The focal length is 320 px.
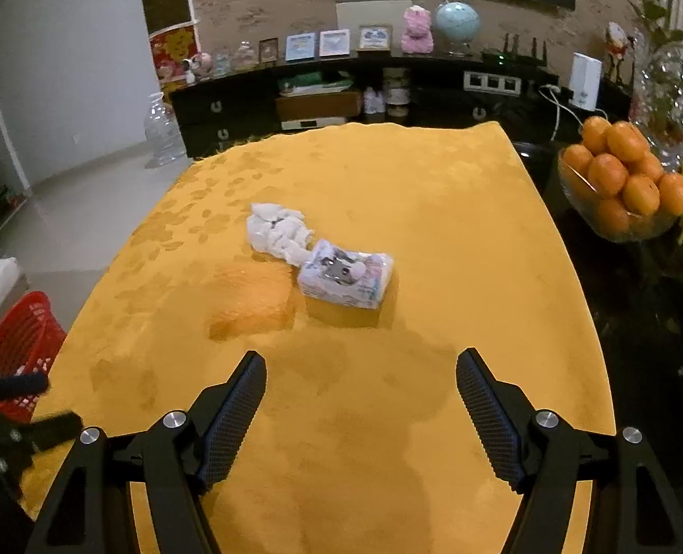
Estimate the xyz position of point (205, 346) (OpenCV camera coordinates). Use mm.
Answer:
(-116, 59, 254)

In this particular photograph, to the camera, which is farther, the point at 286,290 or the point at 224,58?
the point at 224,58

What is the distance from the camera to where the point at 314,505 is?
0.532 ft

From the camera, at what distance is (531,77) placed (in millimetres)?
922

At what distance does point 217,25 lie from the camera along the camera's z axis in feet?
4.165

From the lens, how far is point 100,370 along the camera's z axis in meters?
0.241

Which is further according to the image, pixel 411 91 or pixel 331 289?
pixel 411 91

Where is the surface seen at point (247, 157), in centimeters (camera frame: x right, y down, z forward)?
(-16.5, -20.6, 51.6)

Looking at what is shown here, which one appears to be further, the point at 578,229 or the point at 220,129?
the point at 220,129

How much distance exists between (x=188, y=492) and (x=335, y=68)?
136.8cm

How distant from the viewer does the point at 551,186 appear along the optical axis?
0.381 metres

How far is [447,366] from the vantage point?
0.720ft

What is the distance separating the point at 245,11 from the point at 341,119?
891mm

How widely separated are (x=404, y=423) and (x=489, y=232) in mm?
221

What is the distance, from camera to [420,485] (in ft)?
0.534

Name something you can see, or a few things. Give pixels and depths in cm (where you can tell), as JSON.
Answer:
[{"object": "red basket", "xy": [24, 339]}, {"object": "orange cloth", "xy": [255, 295], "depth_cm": 26.9}, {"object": "crumpled white tissue", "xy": [276, 232], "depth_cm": 29.7}, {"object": "black sideboard", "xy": [434, 93], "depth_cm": 105.4}, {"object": "small printed tissue pack", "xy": [346, 274], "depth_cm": 25.2}]

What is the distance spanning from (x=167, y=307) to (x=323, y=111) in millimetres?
1225

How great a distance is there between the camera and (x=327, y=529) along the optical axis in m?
0.150
